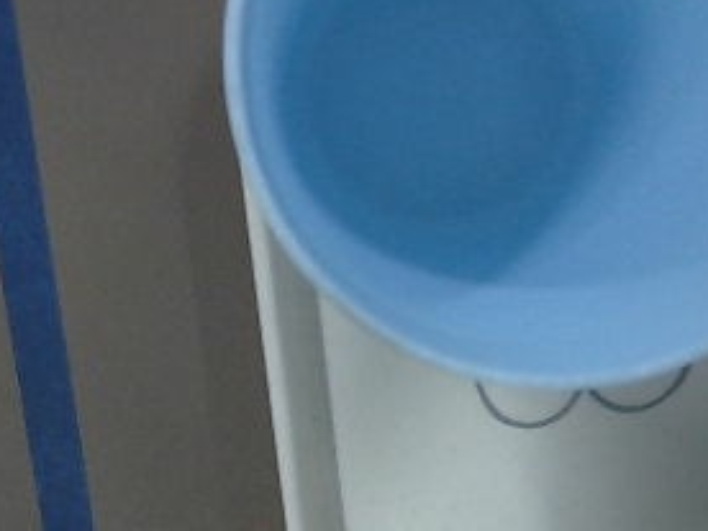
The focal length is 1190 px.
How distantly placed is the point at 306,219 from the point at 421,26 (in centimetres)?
6.5

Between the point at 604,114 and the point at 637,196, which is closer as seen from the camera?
the point at 637,196

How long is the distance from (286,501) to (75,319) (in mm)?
51

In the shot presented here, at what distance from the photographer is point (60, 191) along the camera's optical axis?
213 millimetres

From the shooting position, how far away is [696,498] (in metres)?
0.229

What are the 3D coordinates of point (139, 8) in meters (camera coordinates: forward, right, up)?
(0.213, -0.038, 0.045)

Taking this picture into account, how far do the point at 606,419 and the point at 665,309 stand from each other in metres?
0.078

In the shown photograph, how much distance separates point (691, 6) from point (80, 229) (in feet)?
0.351

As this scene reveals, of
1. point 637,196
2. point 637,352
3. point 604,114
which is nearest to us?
point 637,352

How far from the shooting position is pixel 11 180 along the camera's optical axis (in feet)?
0.697

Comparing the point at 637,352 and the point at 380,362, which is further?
the point at 380,362

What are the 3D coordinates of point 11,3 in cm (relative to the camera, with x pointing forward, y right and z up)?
(21.0, -6.0, 4.6)

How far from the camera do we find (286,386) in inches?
8.56

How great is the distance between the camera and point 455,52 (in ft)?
0.709

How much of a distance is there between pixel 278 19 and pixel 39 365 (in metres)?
0.081

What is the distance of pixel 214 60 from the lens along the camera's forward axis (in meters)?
0.215

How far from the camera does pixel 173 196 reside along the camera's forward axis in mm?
216

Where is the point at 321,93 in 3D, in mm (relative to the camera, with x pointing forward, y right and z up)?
(213, -6, 30)

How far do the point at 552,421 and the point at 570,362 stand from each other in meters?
0.085

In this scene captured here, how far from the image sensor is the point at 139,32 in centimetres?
21.3

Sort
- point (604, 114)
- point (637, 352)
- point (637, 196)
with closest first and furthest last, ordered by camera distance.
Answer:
point (637, 352) < point (637, 196) < point (604, 114)

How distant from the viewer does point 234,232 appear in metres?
0.218

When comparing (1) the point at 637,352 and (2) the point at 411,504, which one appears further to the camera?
(2) the point at 411,504
